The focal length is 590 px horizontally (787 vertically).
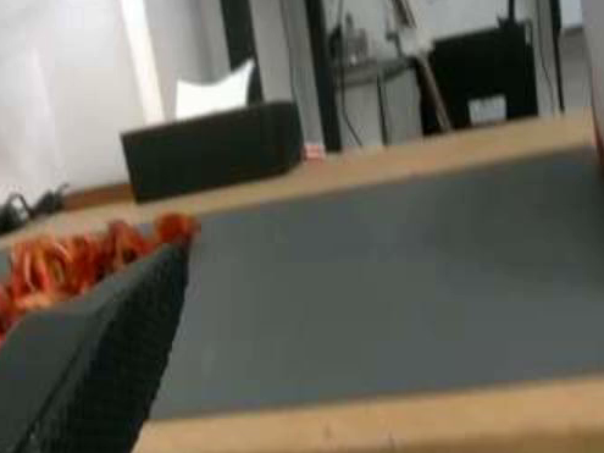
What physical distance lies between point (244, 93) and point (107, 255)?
421 mm

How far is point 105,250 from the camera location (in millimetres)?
476

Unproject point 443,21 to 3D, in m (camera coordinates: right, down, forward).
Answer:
(0.666, -0.720, 2.703)

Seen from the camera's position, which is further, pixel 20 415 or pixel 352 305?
pixel 352 305

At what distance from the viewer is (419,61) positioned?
2550 millimetres

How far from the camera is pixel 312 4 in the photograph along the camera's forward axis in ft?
4.738

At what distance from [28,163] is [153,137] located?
0.308 meters

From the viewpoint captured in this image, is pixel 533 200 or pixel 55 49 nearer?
pixel 533 200

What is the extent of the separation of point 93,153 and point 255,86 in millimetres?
272

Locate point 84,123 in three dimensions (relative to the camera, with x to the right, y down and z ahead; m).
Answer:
(-0.334, -0.119, 0.966)

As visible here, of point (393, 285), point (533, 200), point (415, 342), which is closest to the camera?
point (415, 342)

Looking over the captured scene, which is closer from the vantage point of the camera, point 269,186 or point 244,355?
point 244,355

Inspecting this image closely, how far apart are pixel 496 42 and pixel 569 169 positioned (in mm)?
2249

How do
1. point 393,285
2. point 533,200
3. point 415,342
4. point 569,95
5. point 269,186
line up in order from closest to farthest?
point 415,342
point 393,285
point 533,200
point 269,186
point 569,95

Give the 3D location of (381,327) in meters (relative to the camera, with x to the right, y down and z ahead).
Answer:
(0.040, 0.038, 0.292)

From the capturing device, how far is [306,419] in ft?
0.779

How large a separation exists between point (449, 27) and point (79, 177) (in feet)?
6.940

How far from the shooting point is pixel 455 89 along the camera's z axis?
2682mm

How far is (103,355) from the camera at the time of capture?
91mm

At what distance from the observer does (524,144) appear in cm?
65.0

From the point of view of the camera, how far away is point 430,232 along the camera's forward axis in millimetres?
416

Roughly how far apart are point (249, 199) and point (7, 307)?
12.90 inches

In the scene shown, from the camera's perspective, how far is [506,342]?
247mm
